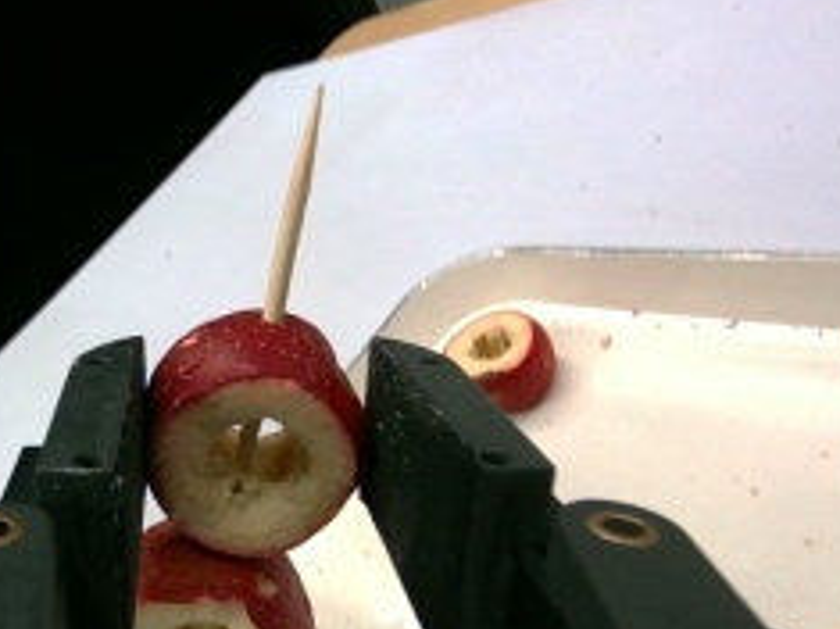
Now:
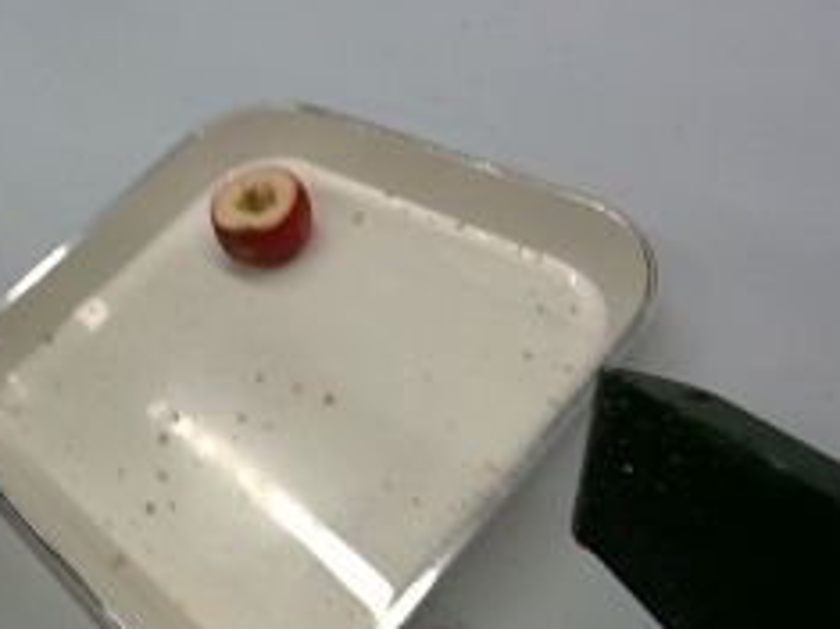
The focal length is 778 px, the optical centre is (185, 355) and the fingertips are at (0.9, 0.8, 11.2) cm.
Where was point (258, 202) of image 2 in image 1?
[491, 347]
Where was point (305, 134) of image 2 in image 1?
[523, 274]
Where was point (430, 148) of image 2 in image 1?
[670, 253]
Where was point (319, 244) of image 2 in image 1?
[570, 376]
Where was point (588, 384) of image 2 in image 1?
out of view
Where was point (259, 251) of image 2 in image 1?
[505, 395]
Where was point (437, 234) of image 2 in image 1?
[706, 338]
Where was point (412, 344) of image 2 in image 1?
[722, 459]
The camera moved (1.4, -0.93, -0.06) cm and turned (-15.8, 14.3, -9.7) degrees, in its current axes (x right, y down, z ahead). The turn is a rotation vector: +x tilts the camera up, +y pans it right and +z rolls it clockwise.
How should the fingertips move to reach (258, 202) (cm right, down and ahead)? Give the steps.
In image 1: (491, 347)
Lens distortion: small
With the camera's turn undone = (491, 347) rotated by (15.8, -14.3, 9.7) degrees = (304, 169)
Shift in x = 304 - 258 = 46 px
Pixels from centre = 304 - 185 = 119 px
Depth = (focal length * move right - pixels from centre * move ahead) / shift = (778 * 1.4 - 119 * (-0.06)) / 46 = (1089.2 - (-7.14)) / 46 = 1096.34 / 46 = 23.8 cm
Right of the camera = (x - centre x) * depth / focal length = (258 - 185) * 23.8 / 778 = 2.2 cm
Down from the camera = (y - centre y) * depth / focal length = (202 - 355) * 23.8 / 778 = -4.7 cm
Offset = (right, down, depth) - fingertips = (2.2, -4.7, 23.8) - (0.9, 0.8, 11.2) = (1.3, -5.5, 12.6) cm
Would closing now pinch that exact spot? no
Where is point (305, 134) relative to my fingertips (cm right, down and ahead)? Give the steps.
In image 1: (523, 274)
Lens distortion: small
With the camera's turn undone = (523, 274) rotated by (15.8, -14.3, 9.7) degrees = (349, 103)
Shift in x = 349 - 305 = 44 px
Pixels from centre = 349 - 185 = 164 px
Depth = (focal length * move right - pixels from centre * move ahead) / shift = (778 * 1.4 - 164 * (-0.06)) / 44 = (1089.2 - (-9.84)) / 44 = 1099.04 / 44 = 25.0 cm
Right of the camera = (x - centre x) * depth / focal length = (305 - 185) * 25.0 / 778 = 3.9 cm
Down from the camera = (y - centre y) * depth / focal length = (134 - 355) * 25.0 / 778 = -7.1 cm
Offset = (right, down, depth) - fingertips = (3.9, -7.1, 25.0) - (0.9, 0.8, 11.2) = (3.0, -7.9, 13.8) cm
Would closing now pinch that exact spot? no
